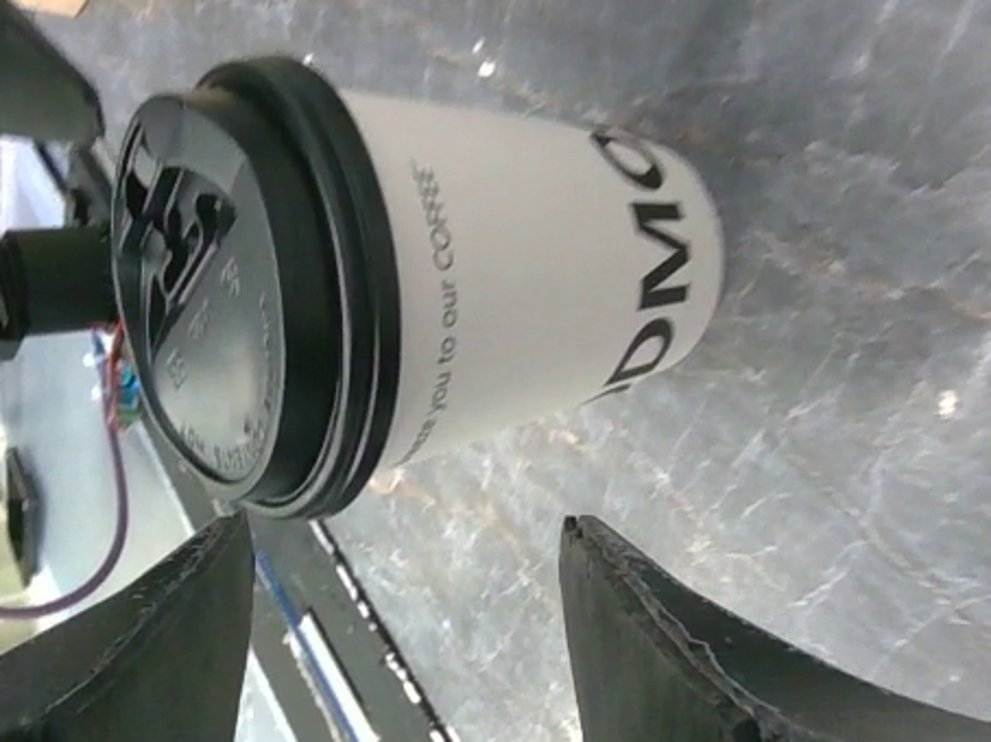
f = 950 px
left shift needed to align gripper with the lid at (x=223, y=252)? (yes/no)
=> Yes.
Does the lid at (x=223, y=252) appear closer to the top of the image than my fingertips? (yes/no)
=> Yes.
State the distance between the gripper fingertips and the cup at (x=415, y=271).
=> Approximately 4.5 cm.
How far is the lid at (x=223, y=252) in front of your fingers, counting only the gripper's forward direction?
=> Approximately 4.9 cm.
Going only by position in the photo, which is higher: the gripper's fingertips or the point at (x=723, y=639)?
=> The gripper's fingertips.
